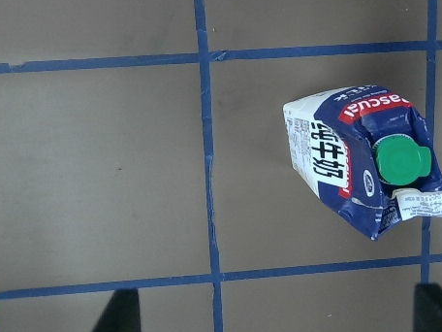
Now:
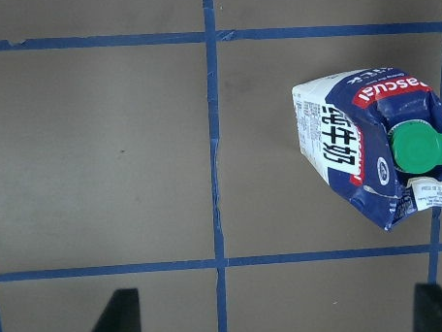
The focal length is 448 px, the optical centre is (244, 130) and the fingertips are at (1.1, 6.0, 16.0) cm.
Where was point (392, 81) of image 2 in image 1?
[375, 97]
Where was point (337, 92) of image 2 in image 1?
[325, 109]
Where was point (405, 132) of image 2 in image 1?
[388, 146]
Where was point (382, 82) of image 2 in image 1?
[366, 98]
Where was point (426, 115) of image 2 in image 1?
[408, 129]
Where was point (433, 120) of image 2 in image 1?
[415, 134]
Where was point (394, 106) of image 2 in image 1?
[377, 121]
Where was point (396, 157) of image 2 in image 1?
[381, 170]
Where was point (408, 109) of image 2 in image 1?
[391, 124]
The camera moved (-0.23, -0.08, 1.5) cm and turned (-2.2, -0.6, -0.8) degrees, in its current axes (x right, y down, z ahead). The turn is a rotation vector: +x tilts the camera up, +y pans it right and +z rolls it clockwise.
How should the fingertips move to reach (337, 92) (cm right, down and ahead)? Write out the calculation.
Same point in image 1: (325, 109)
Lens distortion: small
Without the rotation = (325, 109) rotated by (2.2, 0.6, 0.8) degrees = (330, 93)
Shift in x = 330 - 337 = -7 px, too small to triangulate
Estimated depth ~ 32.8 cm
Right of the camera = (x - centre x) * depth / focal length = (337 - 244) * 32.8 / 448 = 6.8 cm
Down from the camera = (y - centre y) * depth / focal length = (92 - 130) * 32.8 / 448 = -2.8 cm
From the fingertips = (right, down, depth) - fingertips = (6.8, -2.8, 32.8) - (1.1, 6.0, 16.0) = (5.7, -8.8, 16.8) cm
Would closing now pinch that exact spot? no
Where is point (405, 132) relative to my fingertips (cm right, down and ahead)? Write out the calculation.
Same point in image 1: (388, 146)
Lens distortion: small
Without the rotation = (388, 146) rotated by (2.2, 0.6, 0.8) degrees = (393, 131)
Shift in x = 393 - 405 = -12 px
Pixels from centre = 393 - 244 = 149 px
Depth = (focal length * move right - pixels from centre * move ahead) / shift = (448 * (-0.23) - 149 * 1.5) / (-12) = (-103.04 - 223.5) / (-12) = -326.54 / (-12) = 27.2 cm
Right of the camera = (x - centre x) * depth / focal length = (405 - 244) * 27.2 / 448 = 9.8 cm
Down from the camera = (y - centre y) * depth / focal length = (132 - 130) * 27.2 / 448 = 0.1 cm
From the fingertips = (right, down, depth) - fingertips = (9.8, 0.1, 27.2) - (1.1, 6.0, 16.0) = (8.7, -5.9, 11.2) cm
Would closing now pinch that exact spot? no
